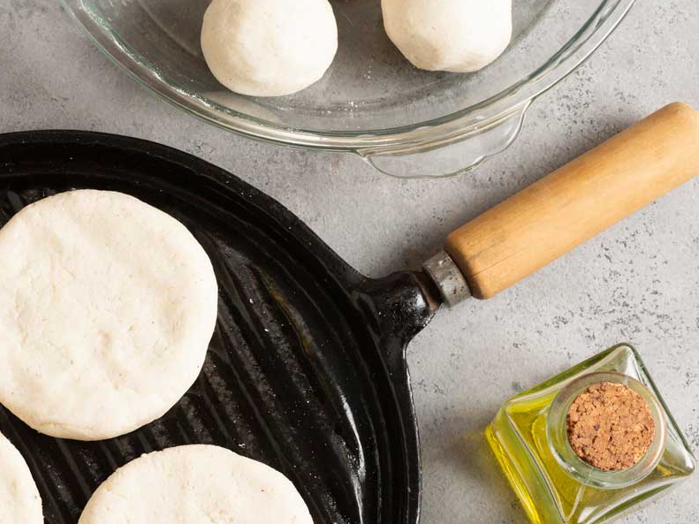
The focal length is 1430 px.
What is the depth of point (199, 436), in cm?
54.5
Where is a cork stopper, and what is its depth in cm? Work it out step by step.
Location: (610, 426)
Endpoints: (581, 394), (640, 459)
Span in the image = √((640 - 581)² + (459 - 394)²) = 88 px
Physical span ≈ 3.2 cm
Distance = focal length × physical span / span in the image = 1430 × 3.2 / 88 = 52.0 cm
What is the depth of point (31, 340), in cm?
53.4
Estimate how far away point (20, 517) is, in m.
0.529
